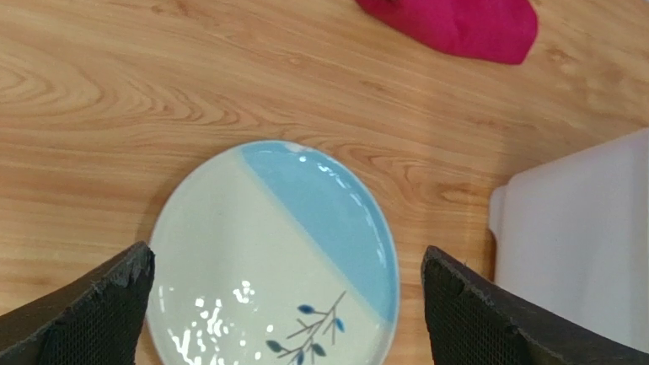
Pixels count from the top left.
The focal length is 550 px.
distance from camera to the point at (624, 80)? -> about 0.734 m
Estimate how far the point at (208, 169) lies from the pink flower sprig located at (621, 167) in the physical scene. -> I can't find the pink flower sprig in this picture.
Point to a leaf sprig, then give the depth in m. -> (313, 332), 0.408 m
